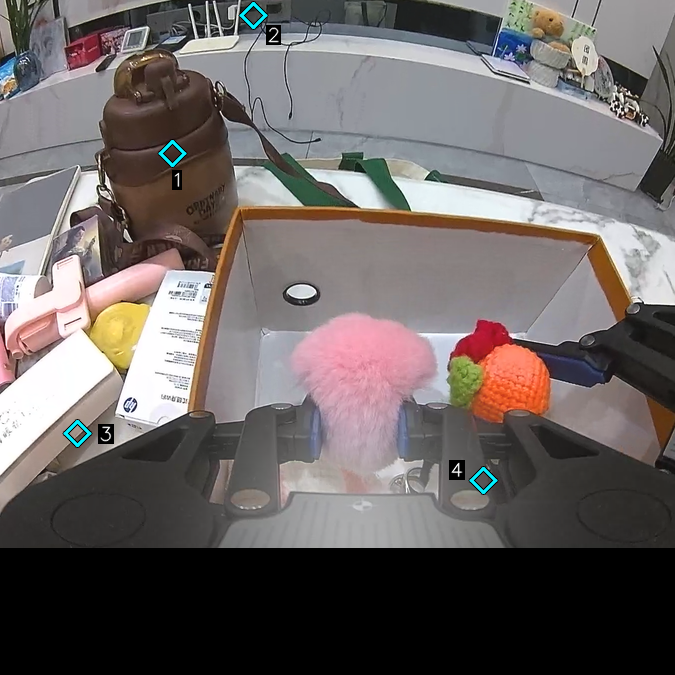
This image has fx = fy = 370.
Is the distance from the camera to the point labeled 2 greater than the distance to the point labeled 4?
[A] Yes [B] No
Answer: [A]
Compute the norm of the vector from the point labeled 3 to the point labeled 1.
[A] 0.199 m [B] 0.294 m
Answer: [A]
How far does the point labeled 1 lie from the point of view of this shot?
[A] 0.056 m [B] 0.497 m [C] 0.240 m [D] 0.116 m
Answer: [C]
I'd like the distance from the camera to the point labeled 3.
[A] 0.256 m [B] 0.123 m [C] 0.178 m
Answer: [C]
